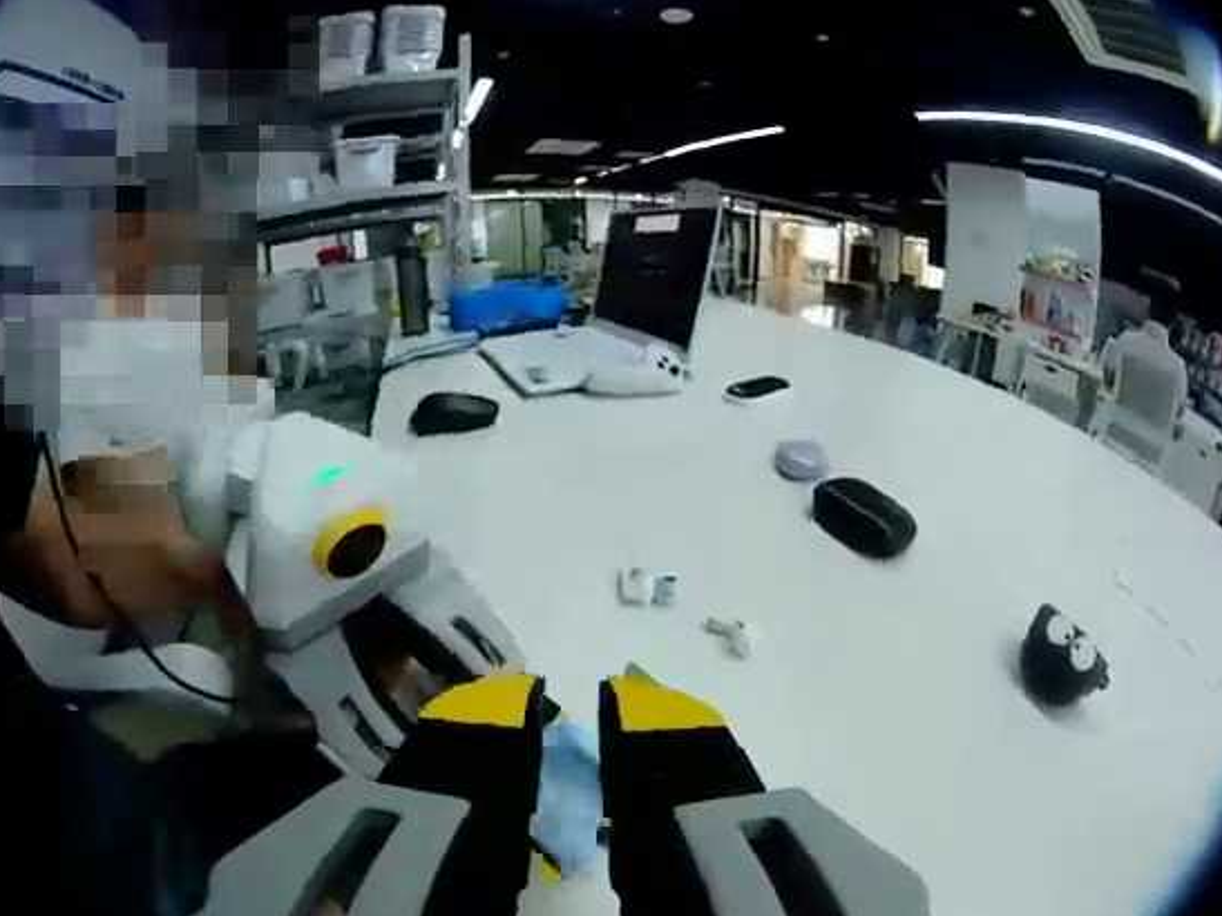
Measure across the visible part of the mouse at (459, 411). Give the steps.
True span ~ 10.1 cm
Edge pixels: (408, 415), (500, 409)
Span in the image = sqrt((500 - 408)**2 + (415 - 409)**2) = 92 px
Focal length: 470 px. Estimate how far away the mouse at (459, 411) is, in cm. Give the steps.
Distance from the camera = focal length * true span / span in the image = 470 * 10.1 / 92 = 51.6 cm
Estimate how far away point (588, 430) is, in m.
0.498
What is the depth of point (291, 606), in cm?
12.3
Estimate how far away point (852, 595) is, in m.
0.256
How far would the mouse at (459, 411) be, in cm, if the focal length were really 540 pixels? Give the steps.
Distance from the camera = focal length * true span / span in the image = 540 * 10.1 / 92 = 59.3 cm
